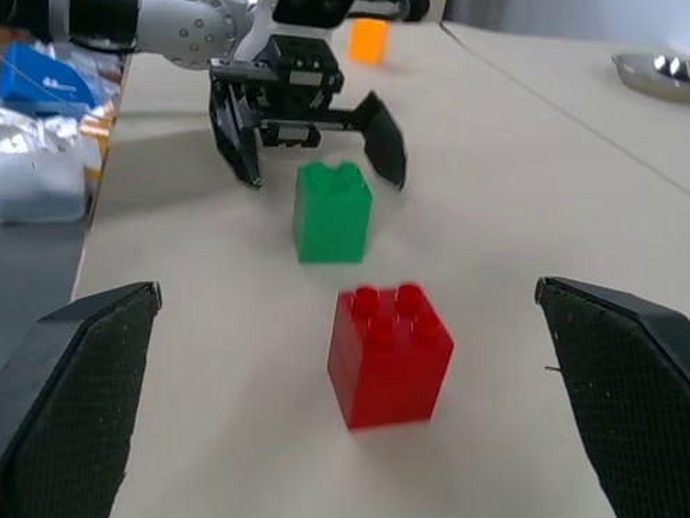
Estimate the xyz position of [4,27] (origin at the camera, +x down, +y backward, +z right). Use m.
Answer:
(-0.129, -0.295, -0.189)

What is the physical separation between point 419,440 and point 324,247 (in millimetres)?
109

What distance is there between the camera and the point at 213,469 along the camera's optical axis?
0.605ft

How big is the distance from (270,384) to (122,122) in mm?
274

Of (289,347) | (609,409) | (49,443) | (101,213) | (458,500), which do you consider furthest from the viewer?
(101,213)

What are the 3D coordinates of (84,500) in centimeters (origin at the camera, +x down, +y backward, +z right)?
(3.1, -6.8, -3.3)

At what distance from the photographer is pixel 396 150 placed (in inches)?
13.45

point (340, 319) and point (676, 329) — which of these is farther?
point (340, 319)

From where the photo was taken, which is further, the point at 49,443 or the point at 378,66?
the point at 378,66

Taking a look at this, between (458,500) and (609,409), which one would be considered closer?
(609,409)

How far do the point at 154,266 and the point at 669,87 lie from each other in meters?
0.621

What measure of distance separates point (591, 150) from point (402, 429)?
360mm

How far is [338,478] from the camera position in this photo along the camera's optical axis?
0.617 ft

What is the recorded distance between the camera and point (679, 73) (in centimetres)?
69.4

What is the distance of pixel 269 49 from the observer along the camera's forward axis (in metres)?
0.317

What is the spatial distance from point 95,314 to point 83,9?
0.297m

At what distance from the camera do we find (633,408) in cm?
7.5

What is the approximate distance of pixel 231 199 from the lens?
333mm

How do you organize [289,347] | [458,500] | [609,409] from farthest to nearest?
1. [289,347]
2. [458,500]
3. [609,409]

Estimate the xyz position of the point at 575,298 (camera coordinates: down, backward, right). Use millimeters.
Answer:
(7, -92, 38)

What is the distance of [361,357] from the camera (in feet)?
0.584

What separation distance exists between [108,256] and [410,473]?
0.591 feet

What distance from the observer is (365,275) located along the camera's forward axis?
0.938ft
